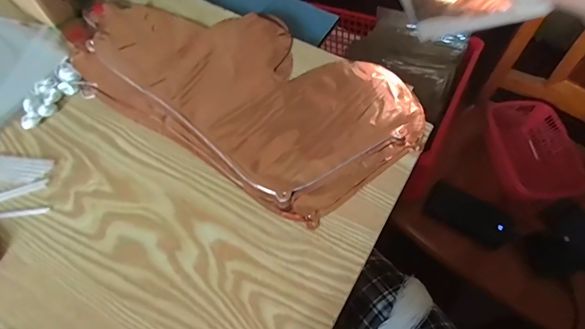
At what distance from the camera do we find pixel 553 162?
30.34 inches

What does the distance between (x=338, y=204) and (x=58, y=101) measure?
381 mm

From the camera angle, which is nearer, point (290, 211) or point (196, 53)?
point (290, 211)

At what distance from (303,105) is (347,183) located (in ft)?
0.379

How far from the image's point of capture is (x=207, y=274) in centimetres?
35.6

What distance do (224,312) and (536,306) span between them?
603 millimetres

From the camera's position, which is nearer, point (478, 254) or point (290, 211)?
point (290, 211)

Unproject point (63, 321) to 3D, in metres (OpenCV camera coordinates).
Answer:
(-0.222, 0.152, 0.347)

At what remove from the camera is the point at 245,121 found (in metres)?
0.433

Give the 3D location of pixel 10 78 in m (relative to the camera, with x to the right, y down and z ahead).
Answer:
(-0.379, -0.115, 0.491)

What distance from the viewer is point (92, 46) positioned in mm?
495

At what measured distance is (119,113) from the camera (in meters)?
0.453

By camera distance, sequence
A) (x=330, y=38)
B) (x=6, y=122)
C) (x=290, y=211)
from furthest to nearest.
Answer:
(x=330, y=38) → (x=6, y=122) → (x=290, y=211)

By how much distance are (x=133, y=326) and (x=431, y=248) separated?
0.557 meters

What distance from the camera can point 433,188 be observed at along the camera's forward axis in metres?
0.712

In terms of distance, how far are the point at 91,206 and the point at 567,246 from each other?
849 millimetres

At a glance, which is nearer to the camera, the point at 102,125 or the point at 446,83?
the point at 102,125

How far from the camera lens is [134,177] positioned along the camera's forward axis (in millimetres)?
410

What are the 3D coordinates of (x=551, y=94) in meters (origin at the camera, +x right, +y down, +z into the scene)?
(0.576, -0.154, 0.776)

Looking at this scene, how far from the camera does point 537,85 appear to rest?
2.559 feet

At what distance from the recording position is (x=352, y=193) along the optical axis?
386 mm

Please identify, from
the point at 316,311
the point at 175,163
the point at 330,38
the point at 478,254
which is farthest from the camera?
the point at 330,38

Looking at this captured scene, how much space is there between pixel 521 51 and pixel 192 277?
2.624 ft
